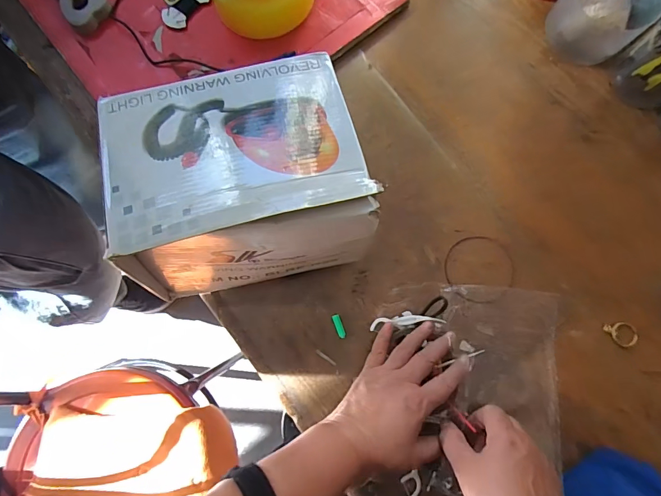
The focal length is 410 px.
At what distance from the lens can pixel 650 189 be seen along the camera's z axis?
18.94 inches

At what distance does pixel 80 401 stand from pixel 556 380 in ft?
2.523

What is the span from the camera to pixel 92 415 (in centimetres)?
71.8

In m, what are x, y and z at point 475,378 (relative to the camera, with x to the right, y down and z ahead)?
(0.143, 0.130, 0.418)

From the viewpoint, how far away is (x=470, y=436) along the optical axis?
1.237 feet

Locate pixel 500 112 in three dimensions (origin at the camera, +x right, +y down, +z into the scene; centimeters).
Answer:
(19.6, -15.8, 49.2)

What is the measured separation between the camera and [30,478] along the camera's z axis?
0.679 metres

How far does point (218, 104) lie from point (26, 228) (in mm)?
396

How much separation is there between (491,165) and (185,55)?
0.383 m

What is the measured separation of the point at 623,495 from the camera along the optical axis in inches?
14.88

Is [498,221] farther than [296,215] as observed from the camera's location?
Yes

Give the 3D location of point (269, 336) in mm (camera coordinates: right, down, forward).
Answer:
(-67, 96, 434)

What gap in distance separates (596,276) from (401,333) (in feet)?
0.731

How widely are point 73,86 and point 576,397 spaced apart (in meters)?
0.671

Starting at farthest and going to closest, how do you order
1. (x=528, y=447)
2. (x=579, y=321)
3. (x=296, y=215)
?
1. (x=579, y=321)
2. (x=528, y=447)
3. (x=296, y=215)

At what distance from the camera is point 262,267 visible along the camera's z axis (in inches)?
14.58

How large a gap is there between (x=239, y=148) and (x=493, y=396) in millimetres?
339

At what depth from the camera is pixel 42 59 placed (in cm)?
50.3

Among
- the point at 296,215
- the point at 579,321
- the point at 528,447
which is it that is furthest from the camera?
the point at 579,321

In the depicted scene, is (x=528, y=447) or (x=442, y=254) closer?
(x=528, y=447)

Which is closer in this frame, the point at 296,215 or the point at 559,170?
the point at 296,215

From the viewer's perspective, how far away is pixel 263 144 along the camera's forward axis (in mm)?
312

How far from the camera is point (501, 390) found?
42.2cm
